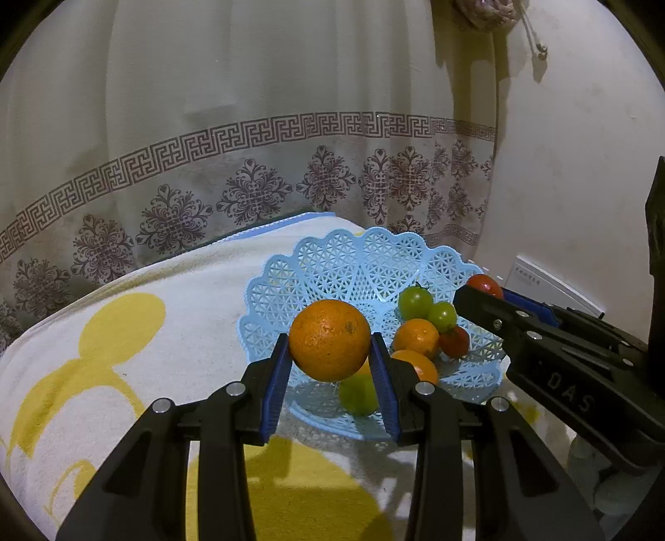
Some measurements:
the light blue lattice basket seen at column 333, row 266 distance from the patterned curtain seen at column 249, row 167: 26.5 cm
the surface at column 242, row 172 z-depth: 40.4 cm
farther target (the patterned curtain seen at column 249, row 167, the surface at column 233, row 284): The patterned curtain seen at column 249, row 167
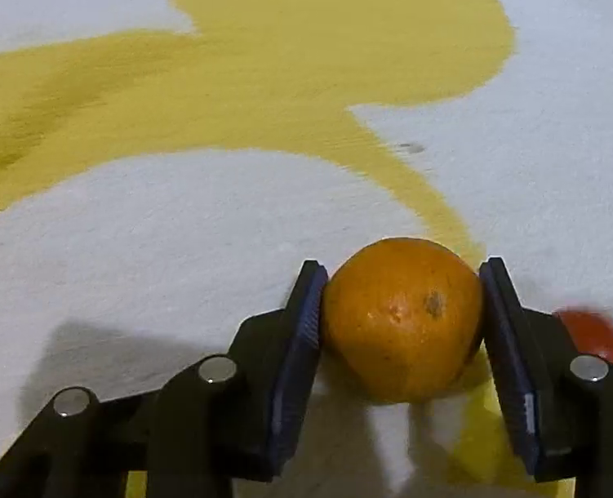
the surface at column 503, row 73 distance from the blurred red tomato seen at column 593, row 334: 11.4 cm
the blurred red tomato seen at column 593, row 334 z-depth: 11.1 cm
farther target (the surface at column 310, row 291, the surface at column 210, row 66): The surface at column 210, row 66
